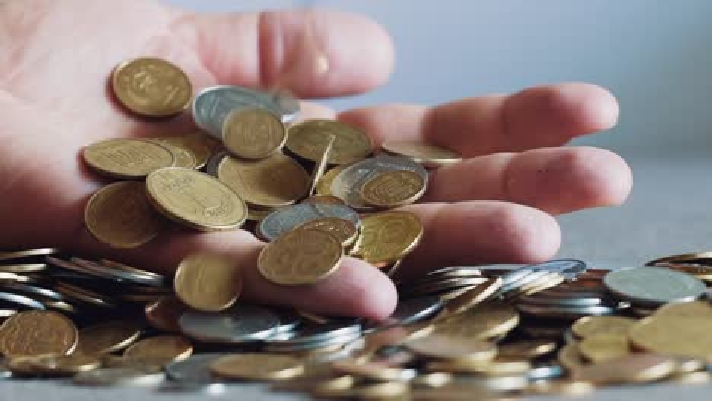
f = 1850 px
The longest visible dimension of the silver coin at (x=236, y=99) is 3 centimeters.
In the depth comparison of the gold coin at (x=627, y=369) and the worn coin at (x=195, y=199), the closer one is the gold coin.
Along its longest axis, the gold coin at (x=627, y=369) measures 2 centimeters.
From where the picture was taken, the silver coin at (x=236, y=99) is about 52 centimeters away.
